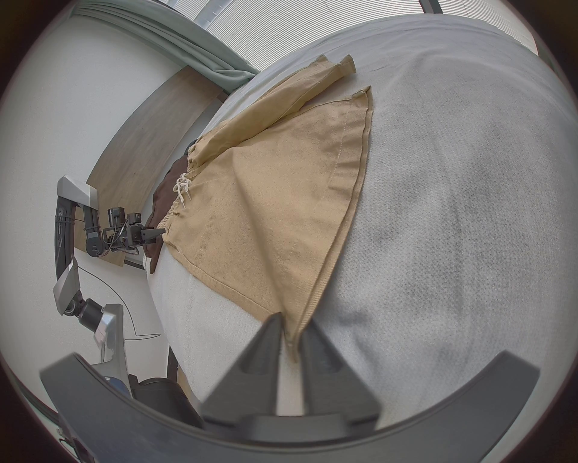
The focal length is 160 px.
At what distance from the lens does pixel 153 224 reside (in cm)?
43.3

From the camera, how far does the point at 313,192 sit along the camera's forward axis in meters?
0.111

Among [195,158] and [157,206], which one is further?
[157,206]

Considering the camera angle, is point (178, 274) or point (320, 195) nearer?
point (320, 195)

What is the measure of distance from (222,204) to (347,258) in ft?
0.551

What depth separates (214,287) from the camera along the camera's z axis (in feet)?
0.474

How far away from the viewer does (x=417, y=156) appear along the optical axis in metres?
0.075

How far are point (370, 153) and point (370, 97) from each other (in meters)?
0.080

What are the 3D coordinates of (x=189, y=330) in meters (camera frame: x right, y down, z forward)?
(-0.128, 0.127, 0.161)

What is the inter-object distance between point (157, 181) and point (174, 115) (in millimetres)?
481

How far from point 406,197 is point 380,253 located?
36mm

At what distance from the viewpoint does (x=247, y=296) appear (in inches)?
4.52

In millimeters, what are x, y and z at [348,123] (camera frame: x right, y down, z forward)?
(54, -96, 116)

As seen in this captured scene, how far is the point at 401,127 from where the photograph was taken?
0.087 meters

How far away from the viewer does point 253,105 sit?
0.187 m

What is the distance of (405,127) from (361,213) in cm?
7.9

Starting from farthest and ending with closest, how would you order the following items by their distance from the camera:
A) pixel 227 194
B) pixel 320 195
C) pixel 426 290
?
1. pixel 227 194
2. pixel 320 195
3. pixel 426 290

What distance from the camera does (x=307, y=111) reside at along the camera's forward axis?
0.536 feet

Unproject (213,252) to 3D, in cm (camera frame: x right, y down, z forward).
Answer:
(-8.3, 2.3, 16.4)

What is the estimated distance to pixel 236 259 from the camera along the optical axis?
5.42 inches

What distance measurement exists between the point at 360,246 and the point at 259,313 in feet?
0.270

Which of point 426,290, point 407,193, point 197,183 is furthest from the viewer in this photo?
point 197,183

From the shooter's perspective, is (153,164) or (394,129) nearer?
(394,129)
